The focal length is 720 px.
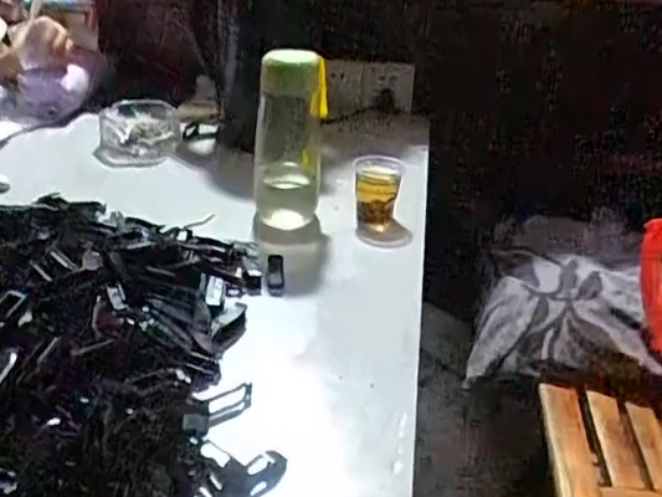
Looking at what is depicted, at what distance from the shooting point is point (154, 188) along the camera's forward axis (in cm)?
100.5

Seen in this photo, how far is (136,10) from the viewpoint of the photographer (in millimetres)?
1219

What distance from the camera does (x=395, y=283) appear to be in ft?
2.550

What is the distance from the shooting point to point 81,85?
1.099 m

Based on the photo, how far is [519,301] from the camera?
1.078 metres

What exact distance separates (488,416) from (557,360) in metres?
0.129

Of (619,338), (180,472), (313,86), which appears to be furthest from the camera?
(619,338)

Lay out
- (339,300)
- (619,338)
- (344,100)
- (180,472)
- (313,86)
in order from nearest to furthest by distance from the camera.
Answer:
(180,472), (339,300), (313,86), (619,338), (344,100)

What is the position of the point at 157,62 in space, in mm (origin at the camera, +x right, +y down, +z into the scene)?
(-313, -334, 1284)

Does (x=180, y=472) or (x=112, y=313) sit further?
(x=112, y=313)

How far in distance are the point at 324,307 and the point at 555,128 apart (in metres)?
0.406

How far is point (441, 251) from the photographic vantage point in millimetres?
1238

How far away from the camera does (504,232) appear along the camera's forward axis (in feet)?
3.765

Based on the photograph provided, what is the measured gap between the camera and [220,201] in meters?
0.933

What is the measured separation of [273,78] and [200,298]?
29.5 centimetres

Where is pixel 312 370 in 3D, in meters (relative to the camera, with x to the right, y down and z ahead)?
(-0.016, 0.103, 0.608)

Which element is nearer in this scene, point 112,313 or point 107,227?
point 112,313

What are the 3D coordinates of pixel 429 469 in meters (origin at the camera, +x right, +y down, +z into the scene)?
(0.144, 0.326, 1.074)

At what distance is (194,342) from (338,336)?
0.139m

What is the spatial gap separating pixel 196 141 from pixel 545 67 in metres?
0.505

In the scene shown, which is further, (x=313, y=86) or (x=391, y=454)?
(x=313, y=86)

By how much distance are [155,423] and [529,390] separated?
0.683m

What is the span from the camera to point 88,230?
0.736m
